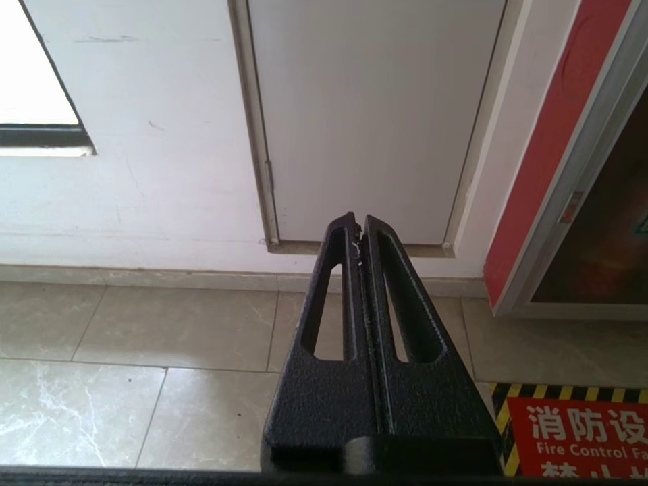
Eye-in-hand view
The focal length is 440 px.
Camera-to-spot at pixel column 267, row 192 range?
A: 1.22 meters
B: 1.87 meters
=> A
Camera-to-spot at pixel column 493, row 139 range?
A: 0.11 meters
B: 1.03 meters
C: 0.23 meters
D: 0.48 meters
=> B
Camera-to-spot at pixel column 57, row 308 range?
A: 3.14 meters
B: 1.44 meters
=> B
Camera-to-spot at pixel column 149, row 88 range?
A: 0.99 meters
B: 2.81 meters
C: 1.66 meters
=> A
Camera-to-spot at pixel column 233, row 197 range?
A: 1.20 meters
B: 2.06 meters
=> A
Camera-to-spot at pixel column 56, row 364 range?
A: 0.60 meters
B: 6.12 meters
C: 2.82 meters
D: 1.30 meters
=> D
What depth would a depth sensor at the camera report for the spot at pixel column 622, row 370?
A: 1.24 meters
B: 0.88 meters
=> A
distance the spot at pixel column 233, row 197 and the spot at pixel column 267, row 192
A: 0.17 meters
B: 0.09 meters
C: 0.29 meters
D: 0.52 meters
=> B
